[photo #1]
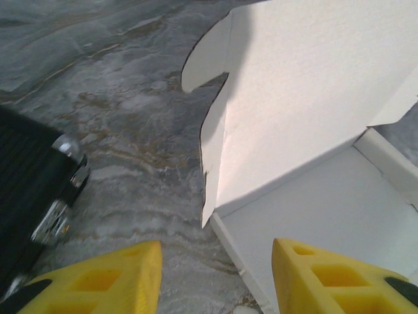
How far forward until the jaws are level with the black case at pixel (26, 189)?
5.3 cm
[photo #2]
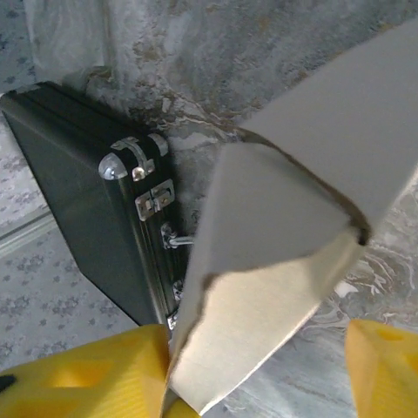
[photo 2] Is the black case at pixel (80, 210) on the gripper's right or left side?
left
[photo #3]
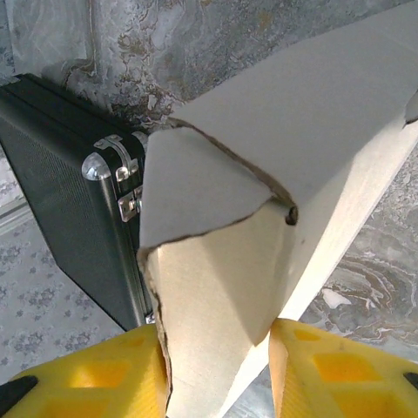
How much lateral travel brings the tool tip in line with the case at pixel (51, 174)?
15.5 cm left
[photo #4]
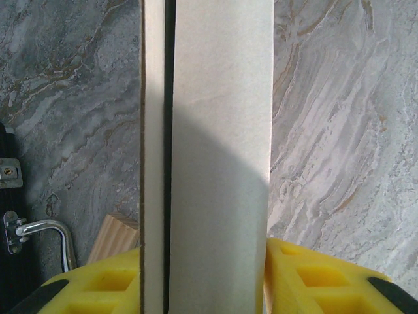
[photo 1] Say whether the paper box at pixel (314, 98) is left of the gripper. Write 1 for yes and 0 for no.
0
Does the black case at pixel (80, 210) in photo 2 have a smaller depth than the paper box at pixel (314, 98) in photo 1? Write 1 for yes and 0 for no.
0
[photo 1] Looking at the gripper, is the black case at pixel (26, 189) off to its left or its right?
left
